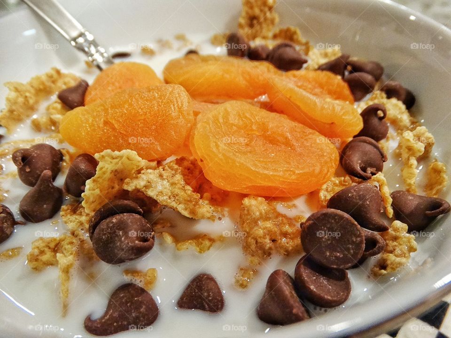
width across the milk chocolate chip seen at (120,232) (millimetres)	12
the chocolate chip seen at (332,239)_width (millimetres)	12
